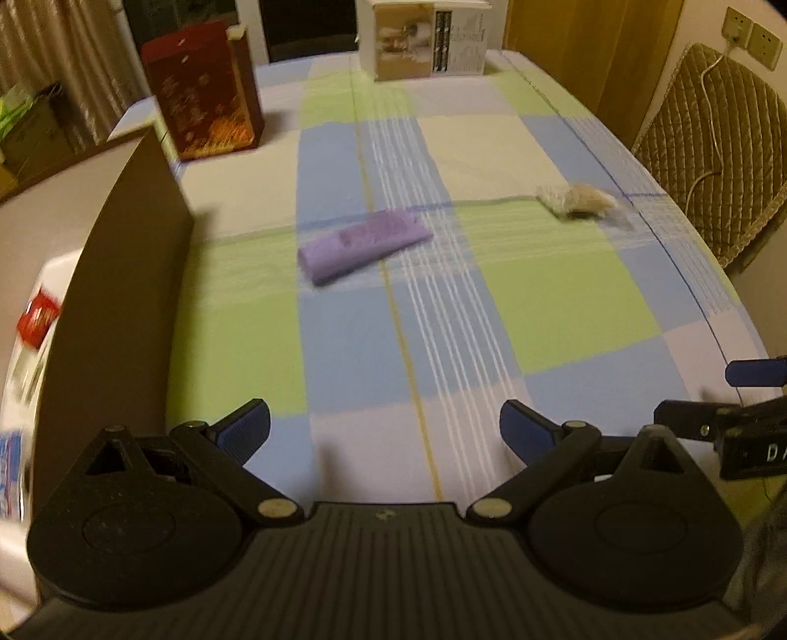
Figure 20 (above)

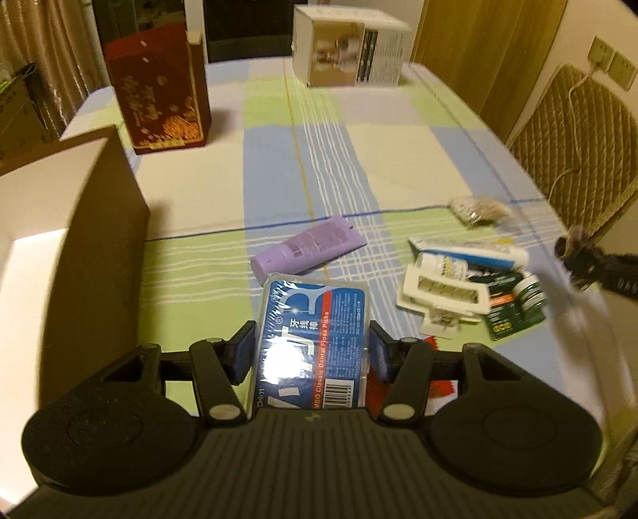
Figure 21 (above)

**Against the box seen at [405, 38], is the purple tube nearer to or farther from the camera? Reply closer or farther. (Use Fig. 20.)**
closer

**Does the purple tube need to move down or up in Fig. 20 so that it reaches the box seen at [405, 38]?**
up

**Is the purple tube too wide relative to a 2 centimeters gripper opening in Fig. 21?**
yes

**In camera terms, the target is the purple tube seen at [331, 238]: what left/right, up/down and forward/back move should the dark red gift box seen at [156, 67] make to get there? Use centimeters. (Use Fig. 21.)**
right: 19.5, down: 19.6, forward: 3.0

